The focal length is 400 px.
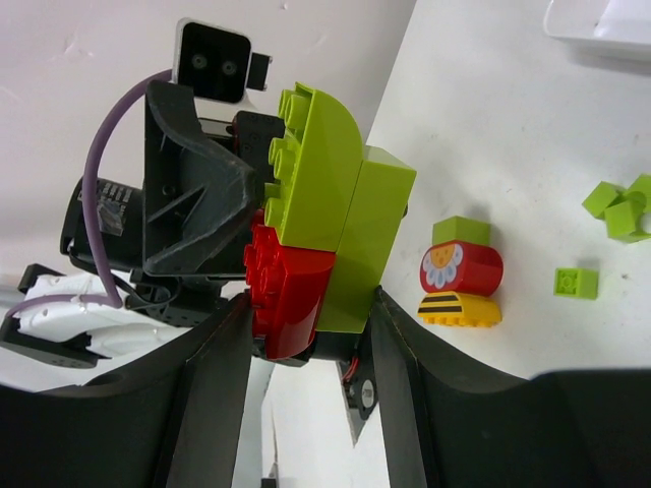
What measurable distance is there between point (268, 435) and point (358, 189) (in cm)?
93.6

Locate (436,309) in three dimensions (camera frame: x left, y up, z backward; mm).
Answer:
(-83, -47, -304)

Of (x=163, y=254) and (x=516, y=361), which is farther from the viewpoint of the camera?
(x=516, y=361)

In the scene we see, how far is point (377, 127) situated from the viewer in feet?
1.943

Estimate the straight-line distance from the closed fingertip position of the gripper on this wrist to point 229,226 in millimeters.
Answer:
40

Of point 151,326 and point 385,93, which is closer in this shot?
point 151,326

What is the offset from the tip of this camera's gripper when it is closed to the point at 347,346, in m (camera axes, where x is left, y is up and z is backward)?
(-0.029, -0.100, -0.331)

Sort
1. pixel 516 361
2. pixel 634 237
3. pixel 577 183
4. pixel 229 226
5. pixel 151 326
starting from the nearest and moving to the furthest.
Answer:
pixel 229 226 → pixel 634 237 → pixel 577 183 → pixel 516 361 → pixel 151 326

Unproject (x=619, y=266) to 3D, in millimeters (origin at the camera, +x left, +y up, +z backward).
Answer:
(-151, -10, -205)

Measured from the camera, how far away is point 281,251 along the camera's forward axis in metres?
0.128

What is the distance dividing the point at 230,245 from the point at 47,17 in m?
0.539

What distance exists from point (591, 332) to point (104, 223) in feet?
0.963

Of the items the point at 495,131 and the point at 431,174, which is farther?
the point at 431,174

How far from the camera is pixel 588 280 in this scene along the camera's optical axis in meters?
0.213

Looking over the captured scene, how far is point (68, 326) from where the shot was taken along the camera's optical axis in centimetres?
41.8

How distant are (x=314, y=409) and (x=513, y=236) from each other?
46.9 cm

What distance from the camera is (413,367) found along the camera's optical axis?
7.9 centimetres

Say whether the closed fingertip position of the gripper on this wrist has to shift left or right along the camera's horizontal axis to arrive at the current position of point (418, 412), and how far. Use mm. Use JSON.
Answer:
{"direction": "right", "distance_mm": 22}

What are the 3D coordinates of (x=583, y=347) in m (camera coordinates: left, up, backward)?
(-0.140, -0.055, -0.217)

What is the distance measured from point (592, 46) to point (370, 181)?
0.617ft

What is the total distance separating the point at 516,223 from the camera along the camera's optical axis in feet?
0.930

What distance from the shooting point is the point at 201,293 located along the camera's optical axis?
1.071ft

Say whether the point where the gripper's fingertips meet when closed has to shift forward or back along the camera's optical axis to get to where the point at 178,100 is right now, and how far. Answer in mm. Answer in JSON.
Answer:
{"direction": "forward", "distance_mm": 55}

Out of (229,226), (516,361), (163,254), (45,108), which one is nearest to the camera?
(229,226)

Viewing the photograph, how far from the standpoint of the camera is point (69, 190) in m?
0.636

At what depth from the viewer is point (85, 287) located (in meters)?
0.391

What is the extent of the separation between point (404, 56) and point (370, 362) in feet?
1.316
